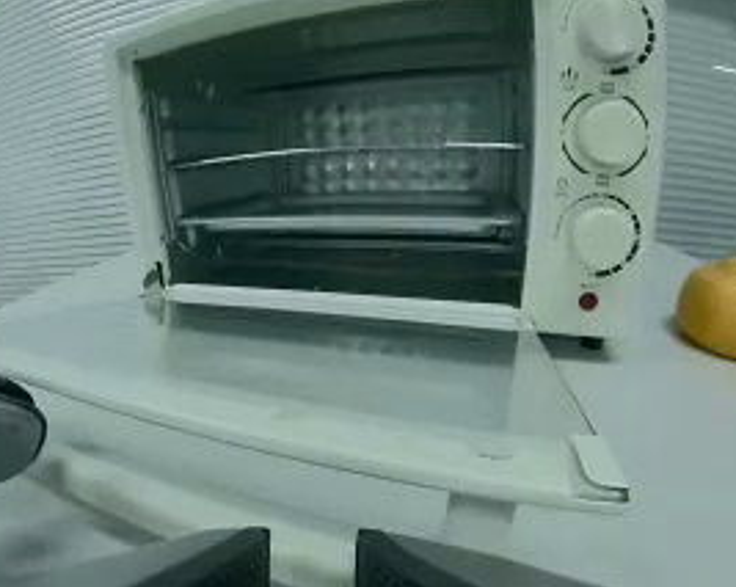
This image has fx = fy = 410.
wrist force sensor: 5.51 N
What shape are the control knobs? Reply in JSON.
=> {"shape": "round"}
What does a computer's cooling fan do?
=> It moves air to carry heat away from the computer's components.
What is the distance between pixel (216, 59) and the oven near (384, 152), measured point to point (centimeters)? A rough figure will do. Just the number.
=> 23
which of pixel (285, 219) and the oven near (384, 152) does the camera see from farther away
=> oven near (384, 152)
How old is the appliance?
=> Can't tell from the photo.
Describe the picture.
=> A white toaster oven with its door open sits on a pale surface, with a yellow-orange object to its right and dark gripper fingers at the bottom edge.
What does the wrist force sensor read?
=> The wrist force sensor reads 5.51 N.
